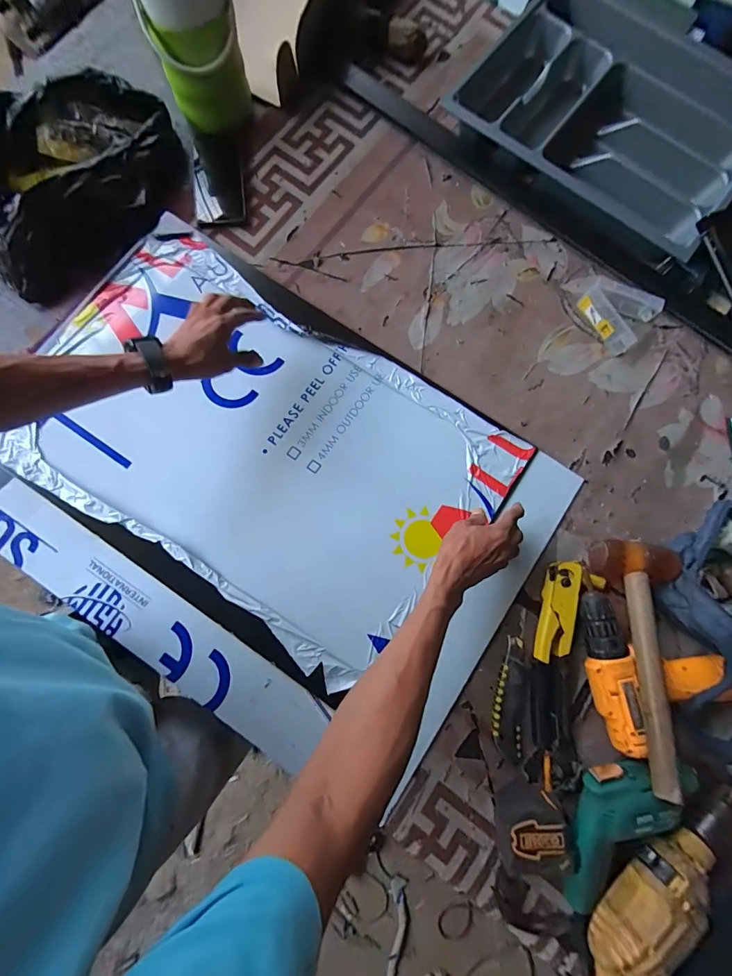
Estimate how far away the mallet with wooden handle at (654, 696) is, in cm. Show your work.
Edge pixels: (657, 547), (659, 799)
Real span ≈ 30.7 cm
Span in pixels = √((659 − 657)² + (799 − 547)²) = 252 px
Focal length ≈ 400 px
Depth = focal length × real span / span in pixels = 400 × 30.7 / 252 = 48.7 cm
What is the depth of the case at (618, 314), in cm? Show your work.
Edge pixels: (570, 282), (627, 351)
Real span ≈ 13.7 cm
Span in pixels = √((627 − 570)² + (351 − 282)²) = 89 px
Depth = focal length × real span / span in pixels = 400 × 13.7 / 89 = 61.6 cm
